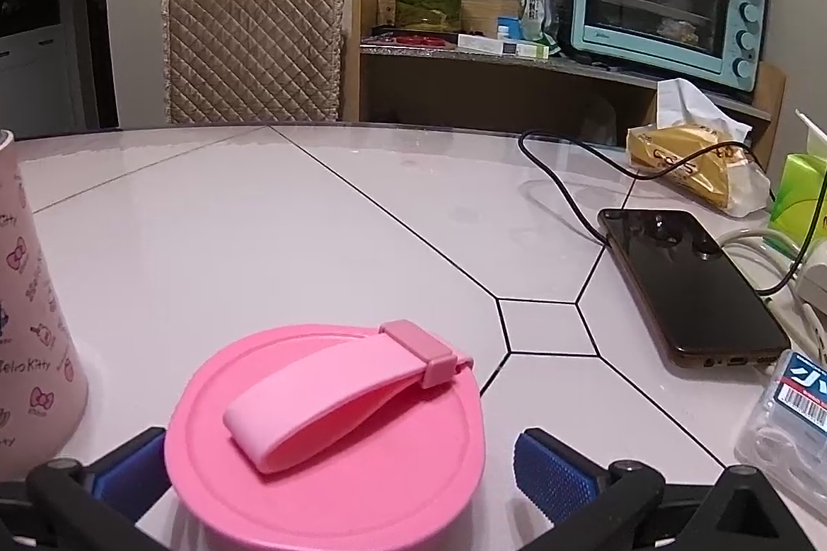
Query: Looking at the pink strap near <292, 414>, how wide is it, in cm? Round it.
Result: 2 cm.
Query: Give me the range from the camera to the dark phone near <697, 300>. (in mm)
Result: 229 mm.
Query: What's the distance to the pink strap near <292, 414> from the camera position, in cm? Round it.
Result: 13 cm.
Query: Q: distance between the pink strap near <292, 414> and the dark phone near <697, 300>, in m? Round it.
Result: 0.22 m.
